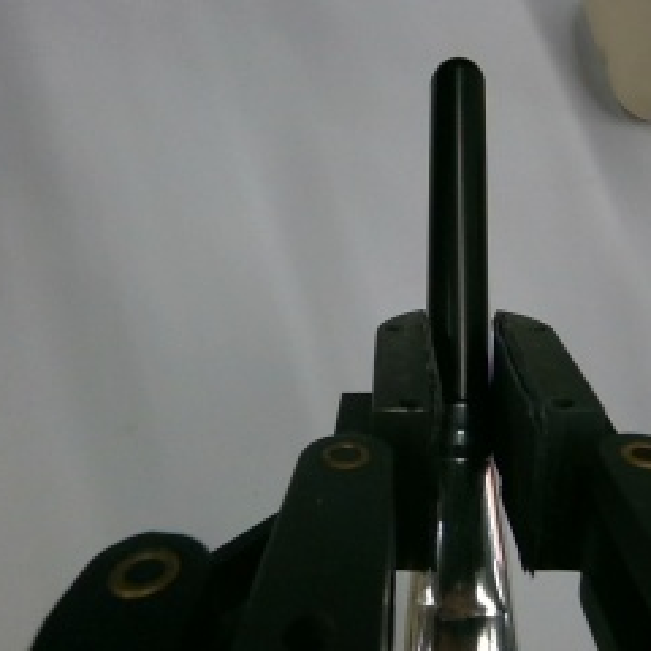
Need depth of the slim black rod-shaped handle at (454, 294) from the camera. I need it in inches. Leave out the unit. 3.6
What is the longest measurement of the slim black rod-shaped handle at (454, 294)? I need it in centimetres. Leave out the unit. 5.7
